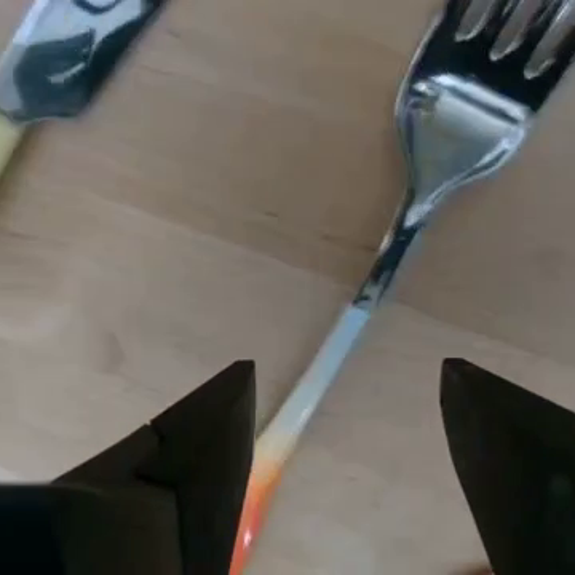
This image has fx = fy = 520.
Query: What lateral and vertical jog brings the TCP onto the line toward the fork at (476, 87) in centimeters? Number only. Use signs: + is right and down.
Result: [2.2, -5.8]
